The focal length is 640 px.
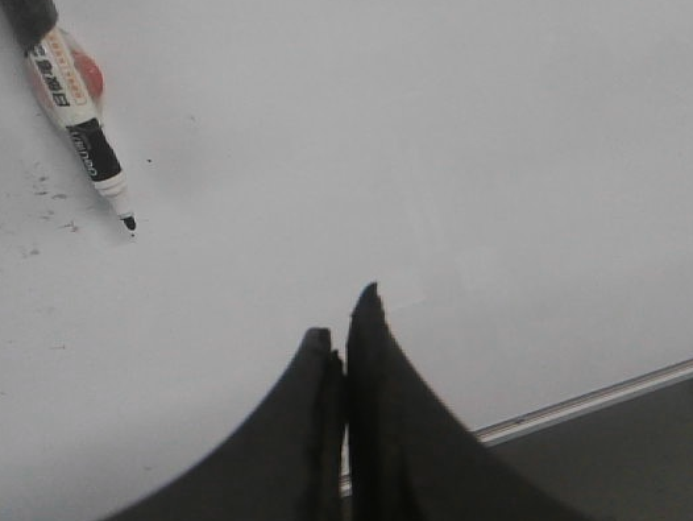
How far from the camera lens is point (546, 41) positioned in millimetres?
348

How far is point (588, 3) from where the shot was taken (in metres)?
0.345

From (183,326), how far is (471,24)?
0.228 metres

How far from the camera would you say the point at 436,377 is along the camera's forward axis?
1.426 feet

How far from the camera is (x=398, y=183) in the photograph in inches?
14.42

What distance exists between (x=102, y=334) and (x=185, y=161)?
109mm

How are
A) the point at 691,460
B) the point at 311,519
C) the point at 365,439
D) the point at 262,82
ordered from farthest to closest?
1. the point at 691,460
2. the point at 262,82
3. the point at 365,439
4. the point at 311,519

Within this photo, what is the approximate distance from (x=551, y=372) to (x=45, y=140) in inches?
13.76

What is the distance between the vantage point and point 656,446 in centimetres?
116.2

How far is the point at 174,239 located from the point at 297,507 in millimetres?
297

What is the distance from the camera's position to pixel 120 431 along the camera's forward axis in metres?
0.392

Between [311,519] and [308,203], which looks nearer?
[311,519]

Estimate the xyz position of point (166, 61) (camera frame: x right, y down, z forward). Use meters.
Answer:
(-0.085, -0.094, 0.304)

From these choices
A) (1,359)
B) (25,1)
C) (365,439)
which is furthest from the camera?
(1,359)

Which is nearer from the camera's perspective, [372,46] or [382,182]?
[372,46]

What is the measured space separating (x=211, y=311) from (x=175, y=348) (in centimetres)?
3.0

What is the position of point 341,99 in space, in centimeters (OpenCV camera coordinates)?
(-0.2, -8.4, 33.5)

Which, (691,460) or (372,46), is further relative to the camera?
(691,460)

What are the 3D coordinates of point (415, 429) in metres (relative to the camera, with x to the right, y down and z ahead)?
(0.009, 0.021, 0.084)

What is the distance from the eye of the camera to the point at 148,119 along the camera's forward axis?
31.4 cm

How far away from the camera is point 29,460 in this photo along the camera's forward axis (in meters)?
0.383

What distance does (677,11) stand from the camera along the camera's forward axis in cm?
36.0

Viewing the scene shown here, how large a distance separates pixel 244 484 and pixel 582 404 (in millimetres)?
452
